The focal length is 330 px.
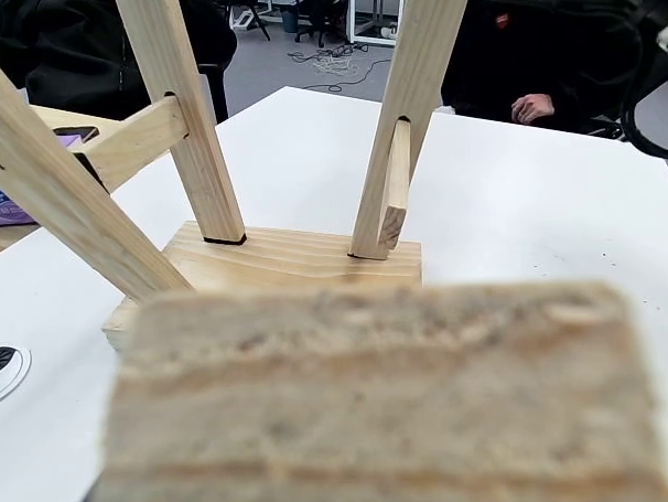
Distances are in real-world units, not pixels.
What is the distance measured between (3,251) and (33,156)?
320 millimetres

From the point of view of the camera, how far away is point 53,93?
930 mm

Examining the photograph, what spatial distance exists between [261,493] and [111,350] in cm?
24.8

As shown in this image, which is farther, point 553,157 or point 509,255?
point 553,157

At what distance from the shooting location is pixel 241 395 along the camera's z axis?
8.3 centimetres

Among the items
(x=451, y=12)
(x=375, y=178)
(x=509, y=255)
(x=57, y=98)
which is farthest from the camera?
(x=57, y=98)

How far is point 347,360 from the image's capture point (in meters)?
0.086

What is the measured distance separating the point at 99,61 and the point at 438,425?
4.033ft

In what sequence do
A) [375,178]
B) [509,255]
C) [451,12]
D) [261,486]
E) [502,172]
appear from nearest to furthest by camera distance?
[261,486]
[451,12]
[375,178]
[509,255]
[502,172]

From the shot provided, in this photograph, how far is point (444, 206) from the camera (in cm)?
40.9

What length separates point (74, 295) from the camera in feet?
1.032

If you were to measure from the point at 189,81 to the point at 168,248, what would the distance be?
143 mm

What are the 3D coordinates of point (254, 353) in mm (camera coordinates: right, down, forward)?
(-22, 28, 90)

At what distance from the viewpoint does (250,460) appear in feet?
0.232

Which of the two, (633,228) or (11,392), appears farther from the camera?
(633,228)

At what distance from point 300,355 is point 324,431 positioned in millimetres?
20

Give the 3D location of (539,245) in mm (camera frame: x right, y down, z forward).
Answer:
(224, -6, 355)

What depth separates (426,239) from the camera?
36.1 centimetres

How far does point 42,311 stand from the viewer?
0.985ft

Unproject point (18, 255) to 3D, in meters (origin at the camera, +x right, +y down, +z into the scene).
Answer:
(-0.320, 0.005, 0.356)

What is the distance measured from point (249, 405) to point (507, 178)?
0.485m

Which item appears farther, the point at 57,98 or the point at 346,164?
the point at 57,98

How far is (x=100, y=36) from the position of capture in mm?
1006
